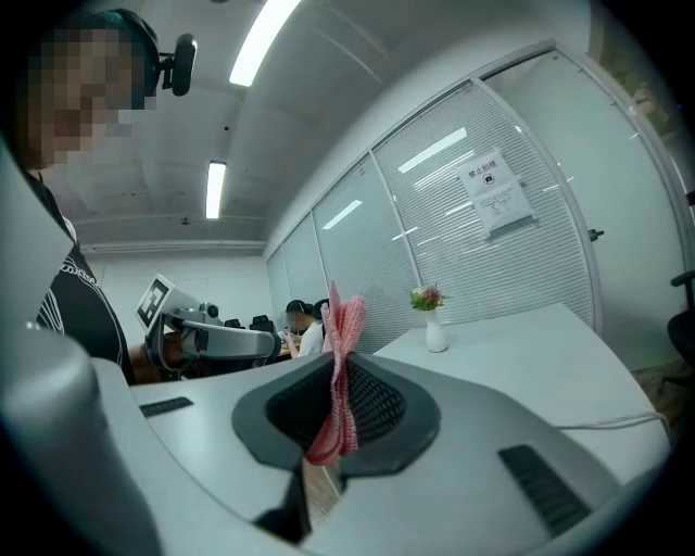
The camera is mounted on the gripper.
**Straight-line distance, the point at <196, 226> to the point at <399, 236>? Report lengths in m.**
about 4.30m

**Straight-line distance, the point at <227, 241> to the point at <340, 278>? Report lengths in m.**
about 2.91m

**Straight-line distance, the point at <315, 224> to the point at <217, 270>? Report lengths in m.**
about 2.85m

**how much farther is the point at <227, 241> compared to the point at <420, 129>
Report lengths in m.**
about 2.09m

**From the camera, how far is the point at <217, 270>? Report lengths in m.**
about 3.34m

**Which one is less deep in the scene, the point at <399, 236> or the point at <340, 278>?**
the point at <399, 236>

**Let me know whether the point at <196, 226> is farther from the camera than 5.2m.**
no

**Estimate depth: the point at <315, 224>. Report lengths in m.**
about 2.29m

